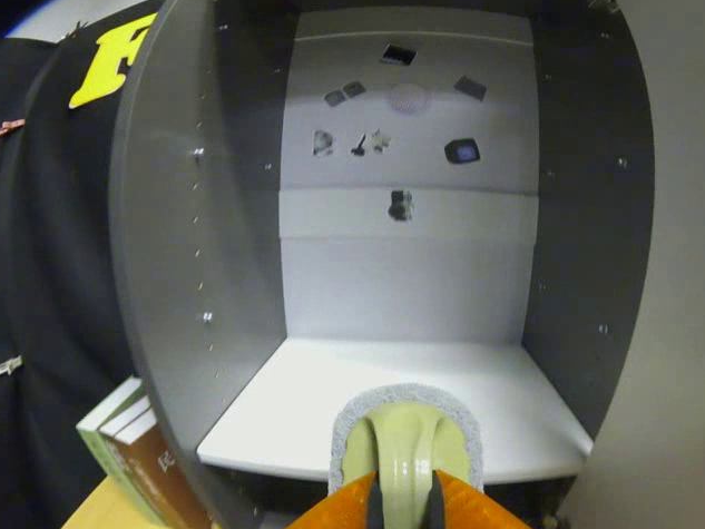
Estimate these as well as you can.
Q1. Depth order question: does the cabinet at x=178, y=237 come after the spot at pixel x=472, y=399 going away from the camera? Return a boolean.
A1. false

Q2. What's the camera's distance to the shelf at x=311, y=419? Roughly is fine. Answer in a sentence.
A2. The shelf at x=311, y=419 has a depth from the camera of 32cm.

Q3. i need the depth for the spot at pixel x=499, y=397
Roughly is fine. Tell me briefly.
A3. The depth at the spot at pixel x=499, y=397 is 34cm.

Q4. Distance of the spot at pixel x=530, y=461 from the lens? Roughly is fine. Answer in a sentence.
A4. The camera is separated from the spot at pixel x=530, y=461 by 22cm.

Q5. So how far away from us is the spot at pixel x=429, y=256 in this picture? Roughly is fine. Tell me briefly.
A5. The spot at pixel x=429, y=256 is at a depth of 47cm.

